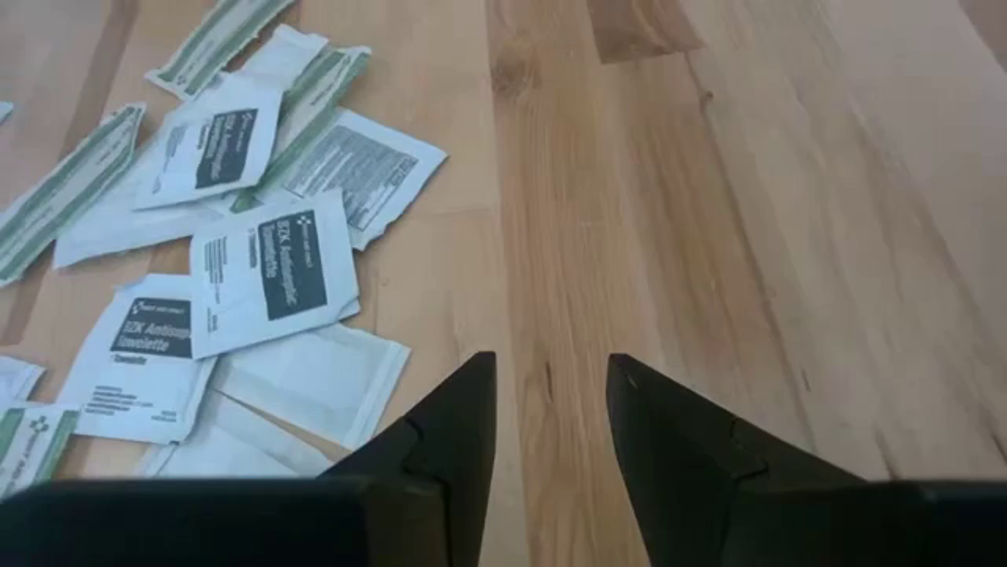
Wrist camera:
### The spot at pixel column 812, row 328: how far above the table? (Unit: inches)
0.0 in

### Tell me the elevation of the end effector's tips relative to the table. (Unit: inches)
1.5 in

